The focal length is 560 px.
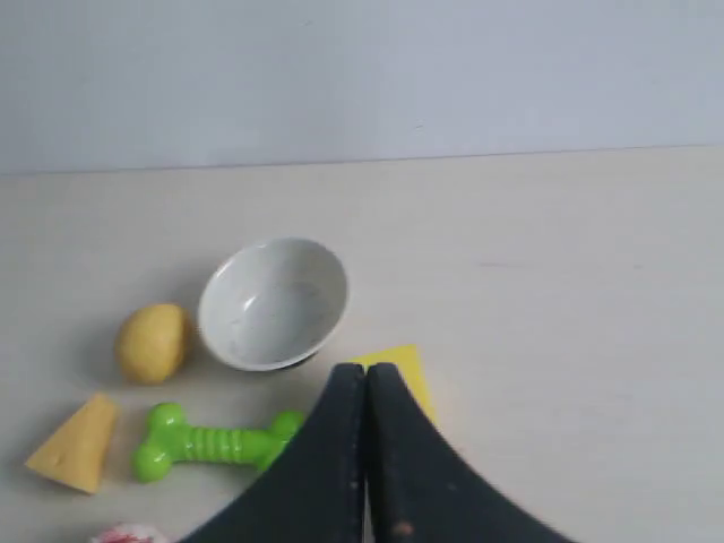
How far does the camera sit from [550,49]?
1.558 ft

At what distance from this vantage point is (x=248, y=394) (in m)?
0.47

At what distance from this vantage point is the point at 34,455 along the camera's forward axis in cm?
43.8

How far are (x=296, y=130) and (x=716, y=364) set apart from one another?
0.43 meters

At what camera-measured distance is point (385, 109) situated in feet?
1.80

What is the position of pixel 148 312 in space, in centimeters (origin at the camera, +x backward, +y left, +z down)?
(-47.5, 18.0, 5.4)

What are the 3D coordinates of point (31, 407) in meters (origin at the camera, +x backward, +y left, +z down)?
(-0.500, 0.293, 0.141)

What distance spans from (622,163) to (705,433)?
26.9cm

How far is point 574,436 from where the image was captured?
0.41 m

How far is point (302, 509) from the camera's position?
0.07 metres

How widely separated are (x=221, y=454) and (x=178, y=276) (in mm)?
204

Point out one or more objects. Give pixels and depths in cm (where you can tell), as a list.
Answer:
- white bowl (273, 301): 51.6 cm
- yellow cube (404, 369)

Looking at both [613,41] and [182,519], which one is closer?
[182,519]

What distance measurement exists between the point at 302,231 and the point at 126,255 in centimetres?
19.1

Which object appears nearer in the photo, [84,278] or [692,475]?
[692,475]

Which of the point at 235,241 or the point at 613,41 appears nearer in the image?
the point at 613,41

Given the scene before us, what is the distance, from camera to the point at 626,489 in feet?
1.28

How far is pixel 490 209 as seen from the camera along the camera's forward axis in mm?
551
